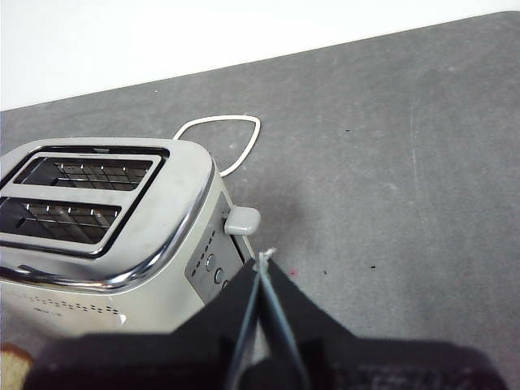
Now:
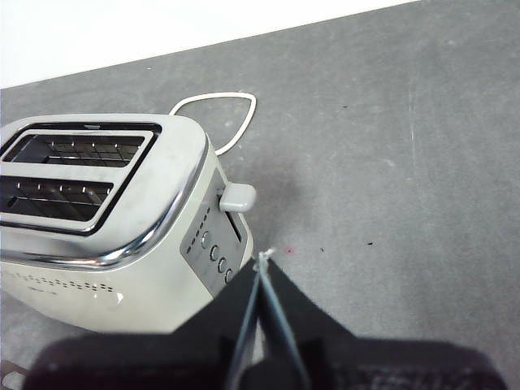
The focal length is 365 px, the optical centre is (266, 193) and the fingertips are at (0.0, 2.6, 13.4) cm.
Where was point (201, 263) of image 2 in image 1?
[205, 286]
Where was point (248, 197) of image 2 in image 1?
[253, 221]
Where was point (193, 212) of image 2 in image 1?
[199, 235]
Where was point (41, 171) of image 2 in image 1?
[51, 194]
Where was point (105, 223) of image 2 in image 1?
[112, 246]
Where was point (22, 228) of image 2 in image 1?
[29, 250]
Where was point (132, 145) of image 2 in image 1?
[139, 168]
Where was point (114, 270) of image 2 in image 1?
[121, 293]
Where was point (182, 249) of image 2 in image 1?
[187, 272]
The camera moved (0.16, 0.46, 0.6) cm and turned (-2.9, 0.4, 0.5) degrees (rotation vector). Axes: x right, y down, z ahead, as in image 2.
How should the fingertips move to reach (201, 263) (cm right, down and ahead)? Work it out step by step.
Same point in image 1: (205, 286)
Lens distortion: small
Corrected for the turn = (205, 286) rotated by (2.9, -0.4, -0.5) degrees = (204, 267)
Parallax in y = 267 - 263 = 4 px, too small to triangulate
Depth ≈ 29.2 cm
Right of the camera = (x - centre x) · depth / focal length = (201 - 266) · 29.2 / 365 = -5.2 cm
Down from the camera = (y - centre y) · depth / focal length = (263 - 193) · 29.2 / 365 = 5.6 cm
Offset = (right, down, depth) - fingertips = (-5.2, 5.6, 29.2) - (0.0, 2.6, 13.4) = (-5.2, 3.0, 15.8) cm
Between the fingers? no
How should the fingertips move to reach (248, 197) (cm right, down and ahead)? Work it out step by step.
Same point in image 1: (253, 221)
Lens distortion: small
Corrected for the turn = (253, 221) rotated by (2.9, -0.4, -0.5) degrees = (251, 203)
Parallax in y = 203 - 197 = 6 px, too small to triangulate
Depth ≈ 31.1 cm
Right of the camera = (x - centre x) · depth / focal length = (248 - 266) · 31.1 / 365 = -1.5 cm
Down from the camera = (y - centre y) · depth / focal length = (197 - 193) · 31.1 / 365 = 0.3 cm
Offset = (right, down, depth) - fingertips = (-1.5, 0.3, 31.1) - (0.0, 2.6, 13.4) = (-1.5, -2.3, 17.7) cm
Between the fingers? no
